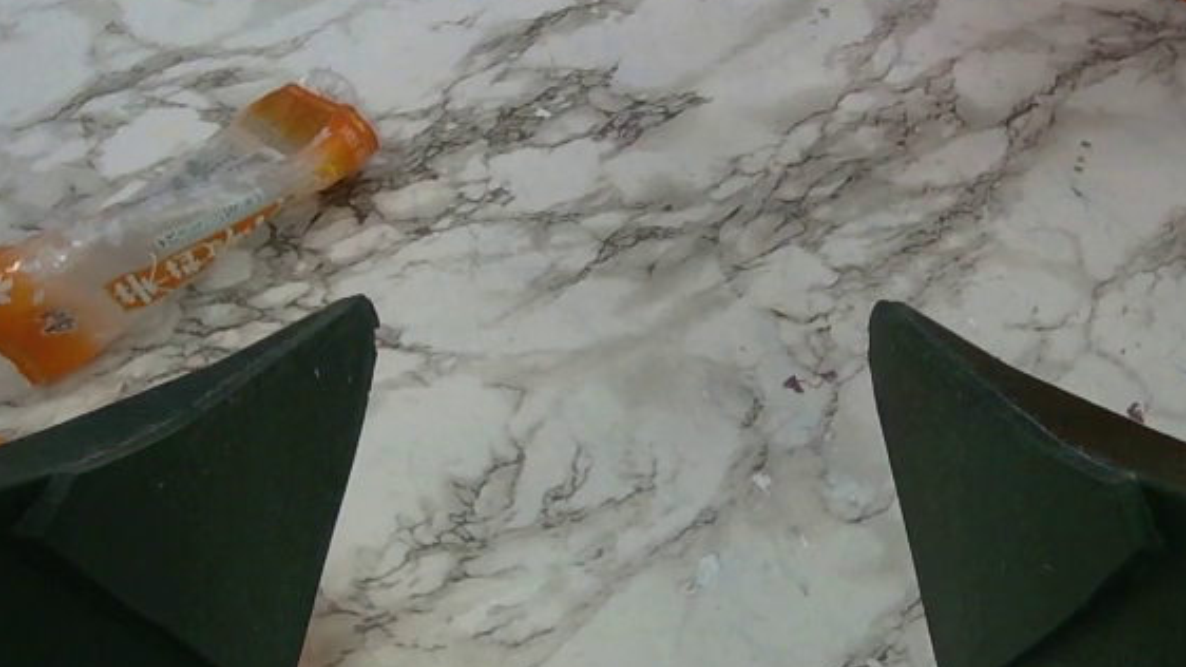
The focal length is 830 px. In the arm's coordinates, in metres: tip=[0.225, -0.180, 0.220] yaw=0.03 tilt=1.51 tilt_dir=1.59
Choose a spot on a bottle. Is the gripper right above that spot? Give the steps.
Bottle: pixel (58, 294)
Going straight down, the gripper lands at: (621, 587)
Offset right in the image ≈ -0.220 m
Offset up in the image ≈ 0.093 m
Image right, in the arm's axes = (cos(yaw), sin(yaw)) = (cos(0.03), sin(0.03)) = (1.000, 0.030)
Image up, in the arm's axes = (-sin(yaw), cos(yaw)) = (-0.030, 1.000)
Move = offset right * image right + offset up * image up = -0.220 * (1.000, 0.030) + 0.093 * (-0.030, 1.000) = (-0.223, 0.086) m
Goal = tip + move = (0.225, -0.180) + (-0.223, 0.086) = (0.002, -0.094) m
Length of the move = sqrt((-0.223)^2 + 0.086^2) = 0.239 m
Lined up (within 0.02 m)? 0.239 >= 0.02, so no
